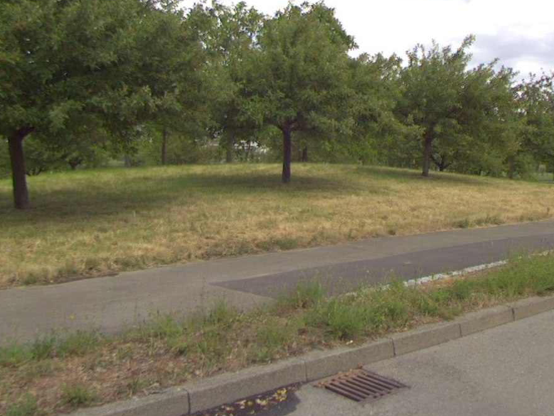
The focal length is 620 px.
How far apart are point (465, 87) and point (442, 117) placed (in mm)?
1299

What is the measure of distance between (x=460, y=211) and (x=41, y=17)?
1079 centimetres

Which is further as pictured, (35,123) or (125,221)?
(125,221)

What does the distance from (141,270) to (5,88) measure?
12.2ft

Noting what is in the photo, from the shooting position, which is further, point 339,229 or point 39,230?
point 339,229

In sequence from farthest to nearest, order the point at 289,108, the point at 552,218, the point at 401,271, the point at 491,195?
the point at 491,195, the point at 552,218, the point at 289,108, the point at 401,271

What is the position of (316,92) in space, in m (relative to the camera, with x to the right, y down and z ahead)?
(1.11, -3.08, 17.11)

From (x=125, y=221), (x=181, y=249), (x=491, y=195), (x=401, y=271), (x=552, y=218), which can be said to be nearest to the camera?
(x=401, y=271)

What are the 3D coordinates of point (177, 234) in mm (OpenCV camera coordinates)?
(-1664, 417, 10534)

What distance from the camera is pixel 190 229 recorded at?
11.0 metres

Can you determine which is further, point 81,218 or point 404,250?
point 81,218

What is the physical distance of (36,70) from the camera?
9768mm

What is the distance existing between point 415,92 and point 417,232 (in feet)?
33.5

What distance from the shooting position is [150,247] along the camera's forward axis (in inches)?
368

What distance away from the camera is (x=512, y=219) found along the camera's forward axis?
52.6 feet

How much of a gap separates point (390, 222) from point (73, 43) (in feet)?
23.7

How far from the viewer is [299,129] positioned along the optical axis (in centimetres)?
2068

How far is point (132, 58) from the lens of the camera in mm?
10314

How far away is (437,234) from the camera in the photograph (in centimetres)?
1260

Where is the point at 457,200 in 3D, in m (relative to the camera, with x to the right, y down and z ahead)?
(5.12, -0.20, 17.59)

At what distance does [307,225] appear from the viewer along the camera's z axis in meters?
12.2

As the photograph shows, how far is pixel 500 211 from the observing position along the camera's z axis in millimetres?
15795

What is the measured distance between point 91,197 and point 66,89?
5.10 m
